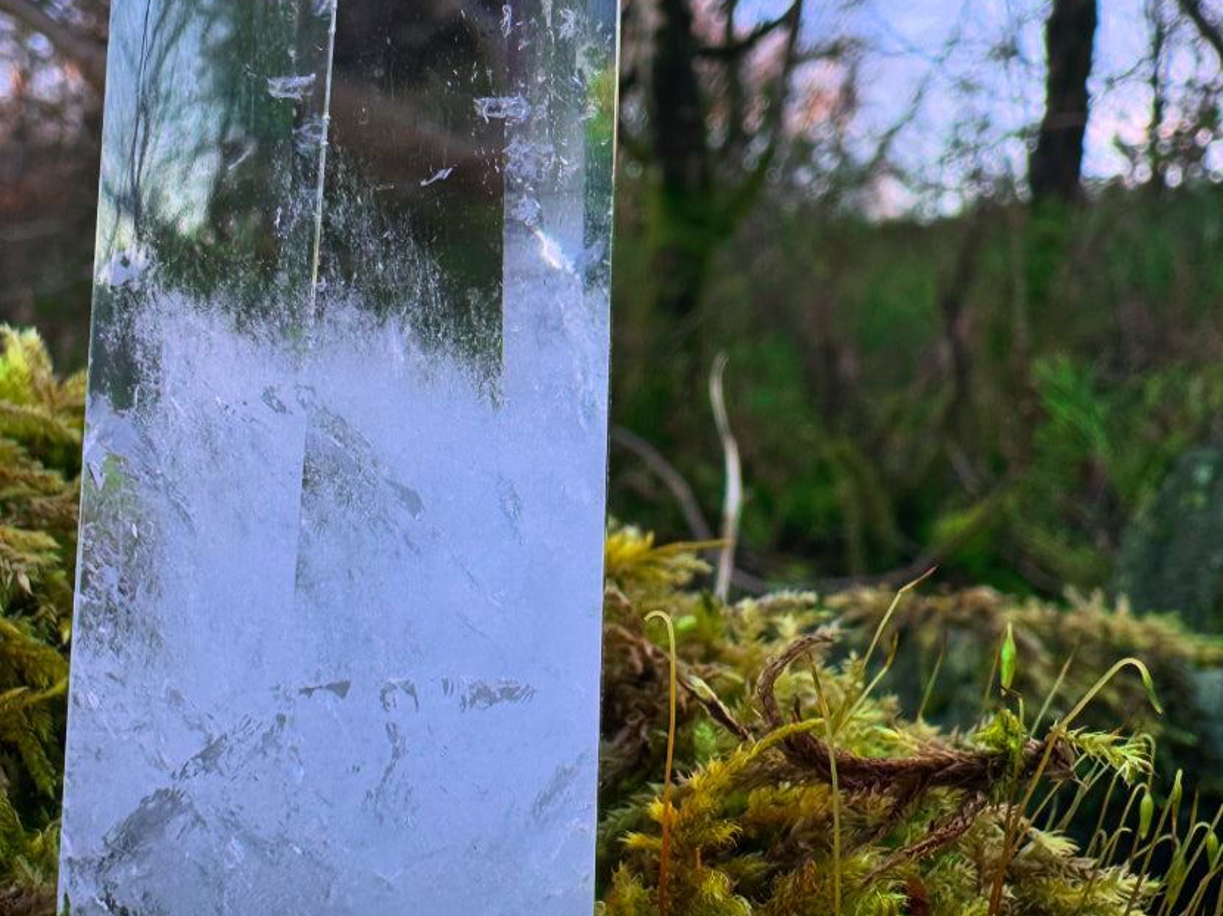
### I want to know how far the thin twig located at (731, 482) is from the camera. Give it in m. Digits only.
0.165

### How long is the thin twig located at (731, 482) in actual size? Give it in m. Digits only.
0.027

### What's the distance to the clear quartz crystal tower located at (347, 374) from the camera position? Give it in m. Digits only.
0.093

